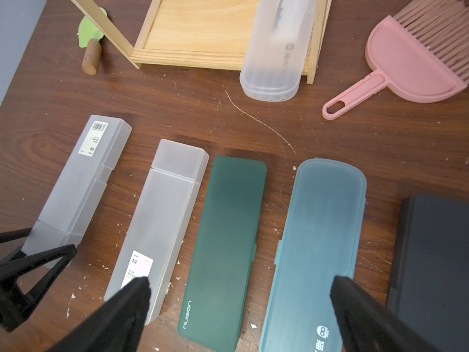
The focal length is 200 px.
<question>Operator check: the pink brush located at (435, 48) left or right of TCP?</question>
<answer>Right.</answer>
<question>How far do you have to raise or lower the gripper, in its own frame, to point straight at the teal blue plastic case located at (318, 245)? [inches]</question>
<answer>Down by 2.8in.</answer>
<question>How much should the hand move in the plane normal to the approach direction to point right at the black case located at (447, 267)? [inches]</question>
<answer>Right by 7.7in; down by 2.4in.</answer>
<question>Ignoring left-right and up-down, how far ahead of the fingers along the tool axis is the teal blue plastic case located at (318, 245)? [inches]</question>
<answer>About 3.9in.</answer>
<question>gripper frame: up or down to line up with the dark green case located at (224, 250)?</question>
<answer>Down.</answer>
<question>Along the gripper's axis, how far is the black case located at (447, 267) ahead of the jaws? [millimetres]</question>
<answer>About 64mm.</answer>
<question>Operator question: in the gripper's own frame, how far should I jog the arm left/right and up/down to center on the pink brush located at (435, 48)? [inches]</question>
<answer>Right by 9.8in; up by 4.4in.</answer>
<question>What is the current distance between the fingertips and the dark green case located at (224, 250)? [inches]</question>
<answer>About 5.5in.</answer>
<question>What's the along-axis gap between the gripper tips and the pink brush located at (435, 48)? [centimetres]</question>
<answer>About 22.0cm.</answer>
